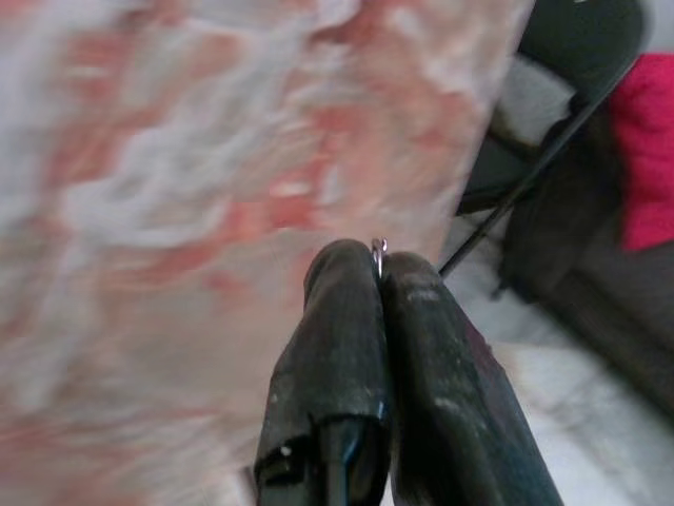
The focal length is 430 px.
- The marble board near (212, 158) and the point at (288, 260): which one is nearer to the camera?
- The marble board near (212, 158), I think.
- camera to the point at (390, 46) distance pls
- Depth: 9.7 inches.
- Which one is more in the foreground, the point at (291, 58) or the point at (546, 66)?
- Pretty sure it's the point at (291, 58).
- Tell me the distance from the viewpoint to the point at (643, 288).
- Maybe 33.2 inches.
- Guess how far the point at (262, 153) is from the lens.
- Maybe 9.5 inches.
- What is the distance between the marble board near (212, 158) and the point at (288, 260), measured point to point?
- It comes to 4.2 inches.
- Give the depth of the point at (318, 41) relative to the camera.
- That's 8.6 inches.
